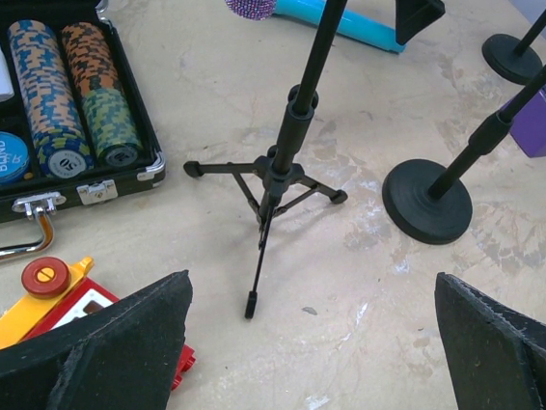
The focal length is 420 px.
From the viewpoint of this photo, the round-base stand at (435, 220) is 0.460 m away.
From the end effector fingertips to the tripod stand at (273, 167) it is 0.191 m.
The forward distance from the fingertips along the tool axis to the glittery purple microphone is 0.216 m.
Compared with the fingertips, the round-base stand at (435, 220) sits off to the side by 0.120 m right.
Measured against the claw, the glittery purple microphone lies left.
